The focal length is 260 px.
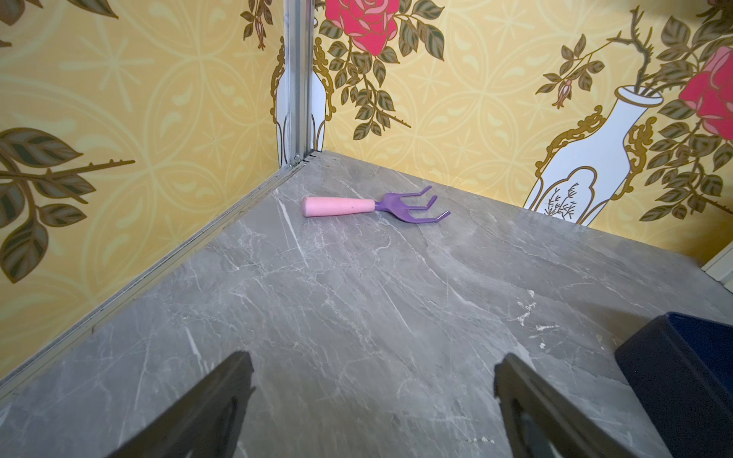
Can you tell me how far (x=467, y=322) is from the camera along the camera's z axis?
0.26 metres

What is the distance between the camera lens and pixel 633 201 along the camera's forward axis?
45.7 centimetres

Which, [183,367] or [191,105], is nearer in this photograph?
[183,367]

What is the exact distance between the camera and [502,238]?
0.39 m

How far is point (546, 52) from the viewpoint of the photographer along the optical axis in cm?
39.0

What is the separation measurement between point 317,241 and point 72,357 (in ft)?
0.70

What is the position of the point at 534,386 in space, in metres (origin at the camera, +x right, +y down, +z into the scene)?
(0.048, 0.045, 0.074)

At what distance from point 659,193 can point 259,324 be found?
25.66 inches

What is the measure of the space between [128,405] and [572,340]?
38.0 cm

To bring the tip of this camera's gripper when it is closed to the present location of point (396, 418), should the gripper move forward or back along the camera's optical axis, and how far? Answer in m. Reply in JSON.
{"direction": "forward", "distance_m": 0.091}

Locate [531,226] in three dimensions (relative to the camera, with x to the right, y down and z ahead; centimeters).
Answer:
(27.5, 0.7, 43.1)

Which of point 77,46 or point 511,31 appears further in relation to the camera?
point 511,31

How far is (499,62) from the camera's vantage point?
41.0cm

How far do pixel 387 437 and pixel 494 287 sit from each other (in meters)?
0.20

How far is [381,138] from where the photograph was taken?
518 mm

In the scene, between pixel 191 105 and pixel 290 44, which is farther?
pixel 290 44

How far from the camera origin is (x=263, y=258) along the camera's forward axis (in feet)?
0.93

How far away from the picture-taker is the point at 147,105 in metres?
0.25

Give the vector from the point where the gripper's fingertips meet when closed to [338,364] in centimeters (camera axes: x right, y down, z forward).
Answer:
(-2.4, 5.8, 11.4)

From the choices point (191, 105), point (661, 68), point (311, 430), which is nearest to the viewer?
point (311, 430)

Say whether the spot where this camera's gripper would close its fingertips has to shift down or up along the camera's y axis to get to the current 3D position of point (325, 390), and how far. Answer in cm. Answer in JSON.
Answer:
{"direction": "down", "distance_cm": 6.9}

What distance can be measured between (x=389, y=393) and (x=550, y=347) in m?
0.17

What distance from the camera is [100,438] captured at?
0.15 metres

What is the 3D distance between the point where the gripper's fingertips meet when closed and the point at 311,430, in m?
0.12

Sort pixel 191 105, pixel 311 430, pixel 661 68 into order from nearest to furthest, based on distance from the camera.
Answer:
pixel 311 430 → pixel 191 105 → pixel 661 68

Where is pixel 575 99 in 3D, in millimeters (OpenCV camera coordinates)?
(332, -185, 409)

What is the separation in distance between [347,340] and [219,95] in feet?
1.07
